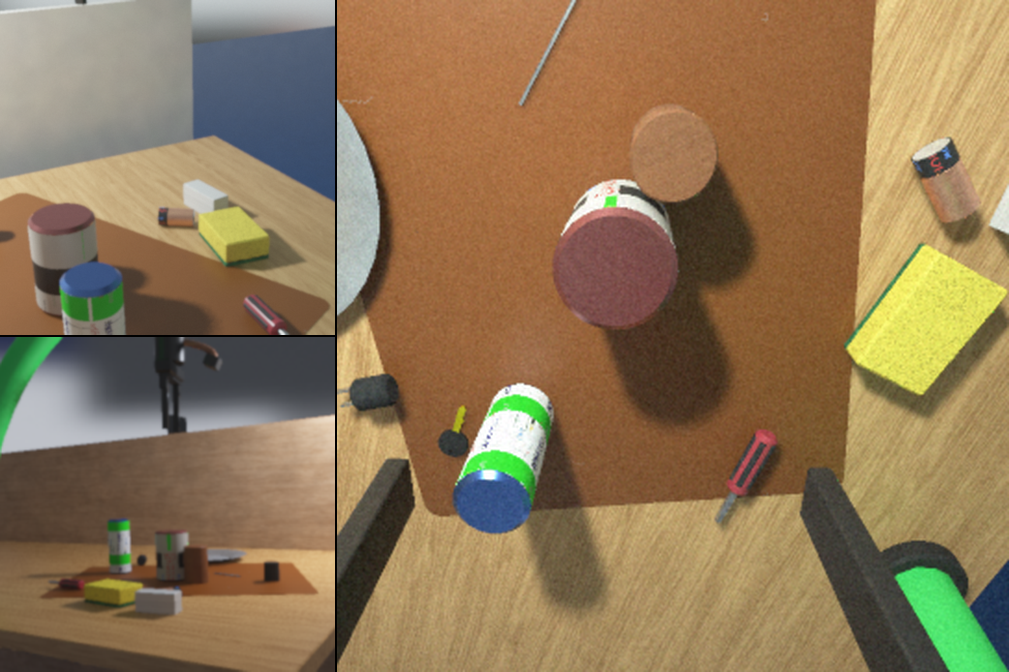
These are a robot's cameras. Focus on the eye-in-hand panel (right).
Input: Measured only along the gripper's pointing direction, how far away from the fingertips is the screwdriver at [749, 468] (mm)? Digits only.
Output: 315
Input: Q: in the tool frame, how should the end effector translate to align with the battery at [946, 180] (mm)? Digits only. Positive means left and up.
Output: [-220, +39]
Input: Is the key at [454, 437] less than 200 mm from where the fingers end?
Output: No.
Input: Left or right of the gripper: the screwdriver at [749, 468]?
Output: right
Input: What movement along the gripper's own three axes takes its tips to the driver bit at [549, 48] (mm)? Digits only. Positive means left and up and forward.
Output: [+42, +117, +328]
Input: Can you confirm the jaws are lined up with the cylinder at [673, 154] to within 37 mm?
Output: No.
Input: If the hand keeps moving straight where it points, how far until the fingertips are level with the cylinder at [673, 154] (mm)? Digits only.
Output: 252
